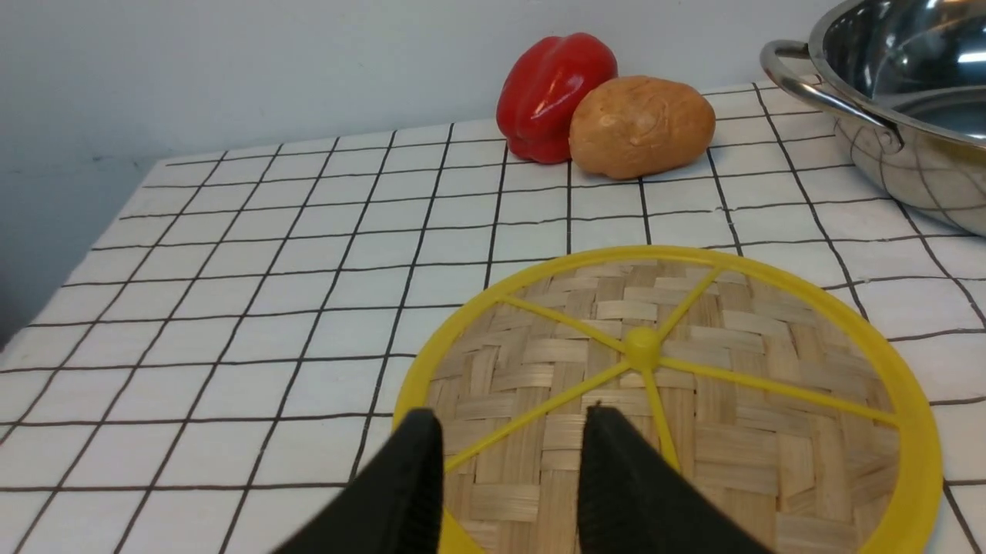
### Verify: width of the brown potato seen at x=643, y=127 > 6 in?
nope

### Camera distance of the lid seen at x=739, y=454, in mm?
253 mm

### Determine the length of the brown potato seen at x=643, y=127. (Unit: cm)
9.0 cm

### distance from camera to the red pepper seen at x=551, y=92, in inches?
17.9 in

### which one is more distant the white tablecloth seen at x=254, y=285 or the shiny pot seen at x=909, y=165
the white tablecloth

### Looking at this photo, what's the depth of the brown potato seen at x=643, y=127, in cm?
42.0 cm

